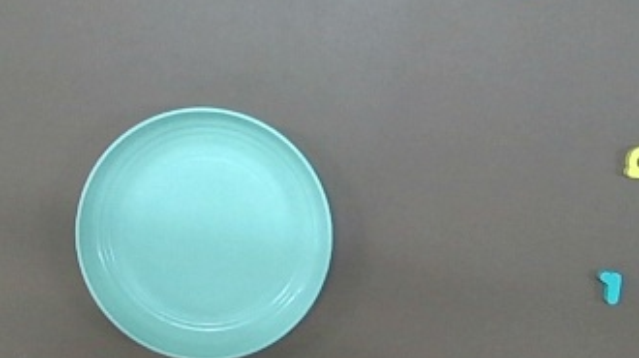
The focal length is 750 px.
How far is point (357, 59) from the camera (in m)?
0.583
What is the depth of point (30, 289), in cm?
61.1
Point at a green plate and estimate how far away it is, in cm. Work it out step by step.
Pixel: (202, 217)
Edge pixels: (76, 235), (332, 235)
Apparent span = 332 - 76 = 256 px
Actual span ~ 19.8 cm
Depth = focal length * actual span / apparent span = 750 * 19.8 / 256 = 58.0 cm
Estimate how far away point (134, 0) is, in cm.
58.6
